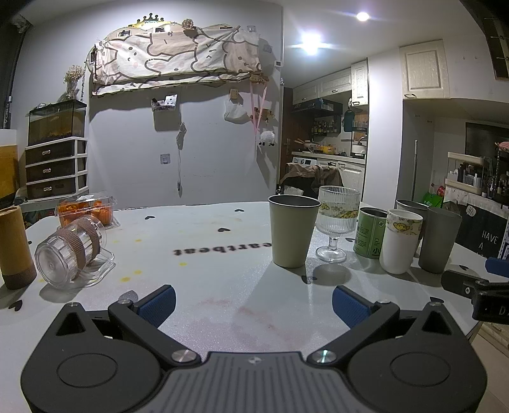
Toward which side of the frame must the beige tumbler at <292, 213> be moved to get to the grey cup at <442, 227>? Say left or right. right
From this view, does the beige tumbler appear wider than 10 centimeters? no
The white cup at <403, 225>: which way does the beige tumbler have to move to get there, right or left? right
